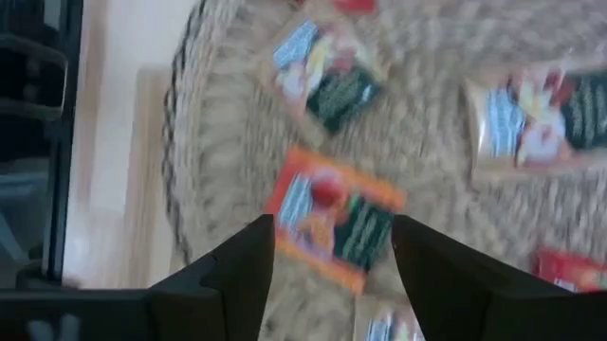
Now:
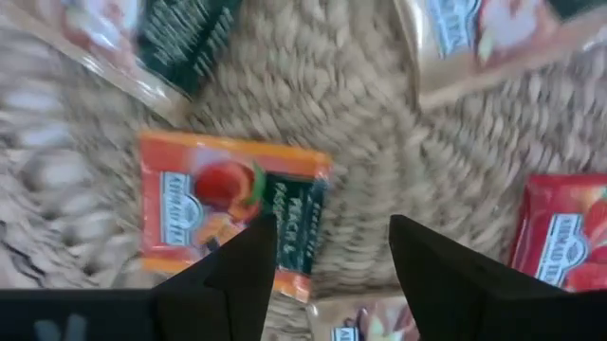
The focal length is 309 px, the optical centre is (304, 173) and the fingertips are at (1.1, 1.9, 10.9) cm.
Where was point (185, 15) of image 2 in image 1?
[341, 93]
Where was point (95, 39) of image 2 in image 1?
[287, 92]
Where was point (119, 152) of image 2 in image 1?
[268, 156]
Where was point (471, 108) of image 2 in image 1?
[507, 192]
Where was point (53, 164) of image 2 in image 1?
[223, 153]
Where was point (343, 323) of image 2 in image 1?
[380, 319]
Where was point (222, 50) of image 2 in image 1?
[356, 115]
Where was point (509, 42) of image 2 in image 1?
[538, 155]
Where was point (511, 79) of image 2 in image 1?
[537, 178]
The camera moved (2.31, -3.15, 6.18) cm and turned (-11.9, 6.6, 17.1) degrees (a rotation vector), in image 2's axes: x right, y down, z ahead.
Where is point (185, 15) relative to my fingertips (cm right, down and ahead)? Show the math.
Same point in image 1: (341, 93)
Lens distortion: small
With the camera's turn undone = (341, 93) rotated by (11.9, -6.6, -17.1) degrees = (270, 18)
Disparity in x = 270 - 185 = 85 px
Pixels from centre = 270 - 304 = -34 px
Depth = (focal length × move right - pixels from centre × move ahead) / disparity = (309 × 2.31 - (-34) × 6.18) / 85 = (713.79 - (-210.12)) / 85 = 923.91 / 85 = 10.9 cm
Right of the camera = (x - centre x) × depth / focal length = (185 - 304) × 10.9 / 309 = -4.2 cm
Down from the camera = (y - centre y) × depth / focal length = (15 - 173) × 10.9 / 309 = -5.6 cm
Offset = (right, down, depth) - fingertips = (-4.2, -5.6, 10.9) - (1.1, 1.9, 10.9) = (-5.3, -7.5, 0.0) cm
Would the fingertips close on that exact spot? no
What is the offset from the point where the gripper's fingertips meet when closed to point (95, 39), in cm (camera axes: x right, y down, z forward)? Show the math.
Same point in image 1: (287, 92)
Lens distortion: small
With the camera's turn undone = (287, 92) rotated by (11.9, -6.6, -17.1) degrees = (213, 32)
Disparity in x = 213 - 95 = 118 px
Pixels from centre = 213 - 304 = -91 px
Depth = (focal length × move right - pixels from centre × move ahead) / disparity = (309 × 2.31 - (-91) × 6.18) / 118 = (713.79 - (-562.38)) / 118 = 1276.17 / 118 = 10.8 cm
Right of the camera ≈ -7.4 cm
Down from the camera ≈ -4.8 cm
Offset = (right, down, depth) - fingertips = (-7.4, -4.8, 10.8) - (1.1, 1.9, 10.9) = (-8.5, -6.7, -0.1) cm
Would the fingertips close on that exact spot? no
